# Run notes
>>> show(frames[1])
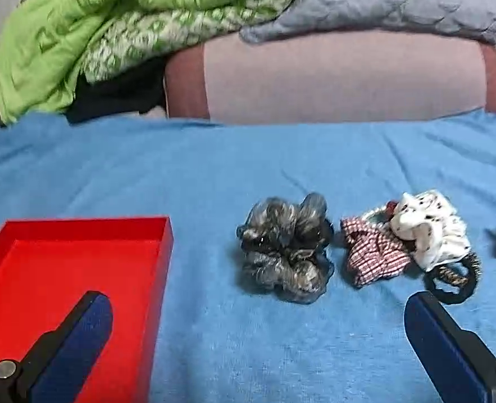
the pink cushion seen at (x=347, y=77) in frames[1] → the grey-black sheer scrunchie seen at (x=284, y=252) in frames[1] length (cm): 45.7
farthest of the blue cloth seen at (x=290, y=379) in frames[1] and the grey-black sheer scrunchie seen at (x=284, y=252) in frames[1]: grey-black sheer scrunchie
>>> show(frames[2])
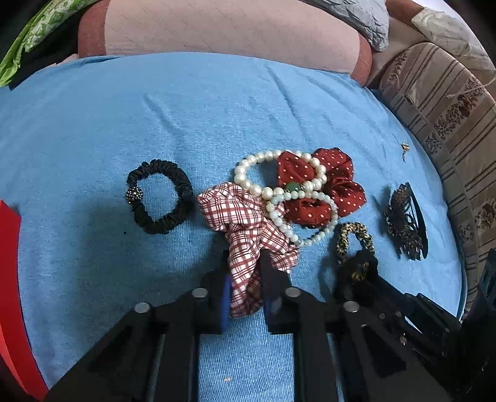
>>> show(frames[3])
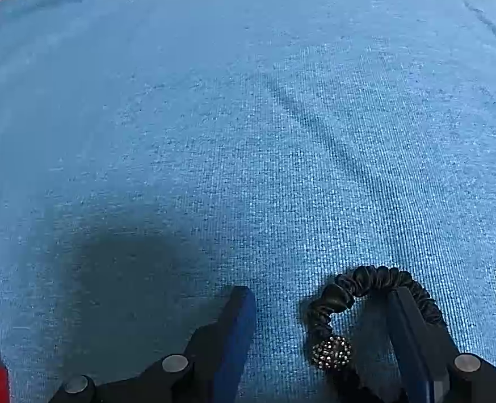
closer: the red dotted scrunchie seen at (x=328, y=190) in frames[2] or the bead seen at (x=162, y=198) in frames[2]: bead
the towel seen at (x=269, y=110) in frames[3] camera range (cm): 17.1
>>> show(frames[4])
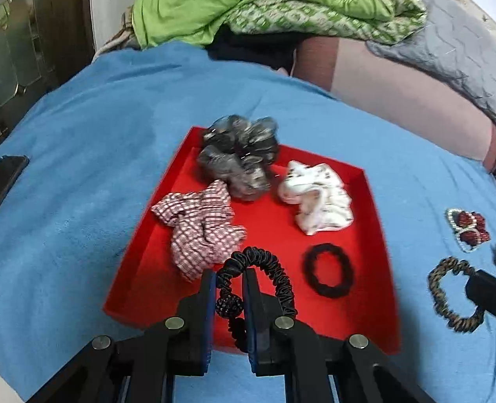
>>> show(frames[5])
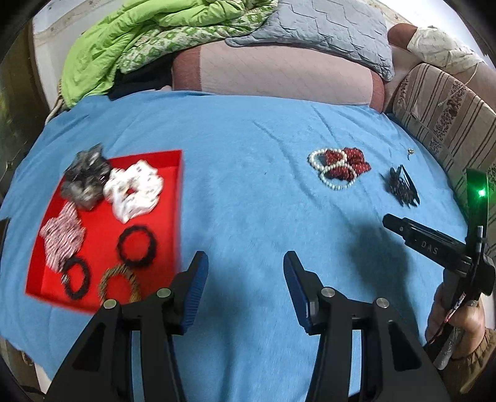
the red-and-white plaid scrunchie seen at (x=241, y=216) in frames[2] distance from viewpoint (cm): 10.7
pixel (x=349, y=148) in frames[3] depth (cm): 15.5
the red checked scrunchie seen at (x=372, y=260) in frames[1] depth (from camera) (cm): 30.9
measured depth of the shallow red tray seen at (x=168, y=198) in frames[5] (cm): 24.8
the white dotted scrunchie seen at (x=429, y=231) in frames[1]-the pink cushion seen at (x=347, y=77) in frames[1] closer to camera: white dotted scrunchie
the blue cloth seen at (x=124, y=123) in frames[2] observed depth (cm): 15.1
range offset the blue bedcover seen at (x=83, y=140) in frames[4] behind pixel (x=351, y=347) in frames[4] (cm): 22.7
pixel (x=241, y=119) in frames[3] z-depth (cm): 16.9
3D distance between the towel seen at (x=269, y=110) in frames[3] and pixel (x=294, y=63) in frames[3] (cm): 4.3
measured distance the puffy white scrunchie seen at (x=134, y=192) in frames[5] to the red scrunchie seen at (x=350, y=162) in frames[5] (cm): 36.2
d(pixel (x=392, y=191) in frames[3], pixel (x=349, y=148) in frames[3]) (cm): 2.9
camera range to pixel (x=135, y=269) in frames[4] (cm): 17.9
